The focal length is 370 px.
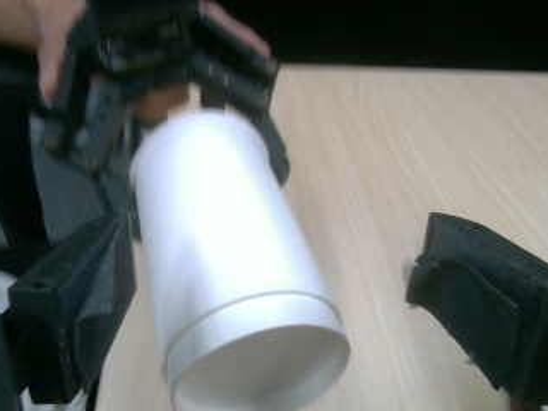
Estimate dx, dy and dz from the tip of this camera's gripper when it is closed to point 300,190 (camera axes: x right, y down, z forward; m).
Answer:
(0.024, -0.020, 0.230)

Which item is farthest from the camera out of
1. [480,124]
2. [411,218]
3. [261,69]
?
[480,124]

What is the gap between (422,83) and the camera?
1.599 ft

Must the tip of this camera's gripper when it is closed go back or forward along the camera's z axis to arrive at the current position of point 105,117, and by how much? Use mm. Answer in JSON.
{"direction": "forward", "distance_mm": 65}

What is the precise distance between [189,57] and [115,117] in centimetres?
5.1

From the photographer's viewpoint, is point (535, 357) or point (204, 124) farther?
point (204, 124)

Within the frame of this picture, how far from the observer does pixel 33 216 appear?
452 millimetres

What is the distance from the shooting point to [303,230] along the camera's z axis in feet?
1.032

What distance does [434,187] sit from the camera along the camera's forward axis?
368 millimetres

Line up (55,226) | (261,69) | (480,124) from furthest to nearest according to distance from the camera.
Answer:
1. (55,226)
2. (480,124)
3. (261,69)

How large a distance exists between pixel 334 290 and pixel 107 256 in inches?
8.98

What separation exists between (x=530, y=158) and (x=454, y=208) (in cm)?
13.3

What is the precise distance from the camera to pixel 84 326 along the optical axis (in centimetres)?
6.5

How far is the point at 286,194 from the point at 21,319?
0.286 metres

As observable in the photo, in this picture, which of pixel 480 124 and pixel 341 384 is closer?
pixel 341 384

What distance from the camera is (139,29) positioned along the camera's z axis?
0.183 m

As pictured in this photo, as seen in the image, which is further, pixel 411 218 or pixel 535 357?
pixel 411 218

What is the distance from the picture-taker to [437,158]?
0.397m

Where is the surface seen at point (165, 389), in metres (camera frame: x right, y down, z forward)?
(-0.067, 0.113, 0.222)

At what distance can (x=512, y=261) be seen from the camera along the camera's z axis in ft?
0.236

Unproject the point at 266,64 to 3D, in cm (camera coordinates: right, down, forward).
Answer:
(-0.5, -7.8, 20.6)

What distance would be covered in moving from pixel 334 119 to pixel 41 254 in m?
0.384

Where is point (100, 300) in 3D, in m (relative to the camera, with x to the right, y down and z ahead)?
(-0.034, 0.019, 0.070)

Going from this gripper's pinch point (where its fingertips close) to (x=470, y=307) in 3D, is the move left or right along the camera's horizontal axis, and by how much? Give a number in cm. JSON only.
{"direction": "right", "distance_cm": 4.1}

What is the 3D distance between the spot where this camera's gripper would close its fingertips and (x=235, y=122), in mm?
78

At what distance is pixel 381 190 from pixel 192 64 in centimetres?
22.3

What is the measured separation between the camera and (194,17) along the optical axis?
19.7 centimetres
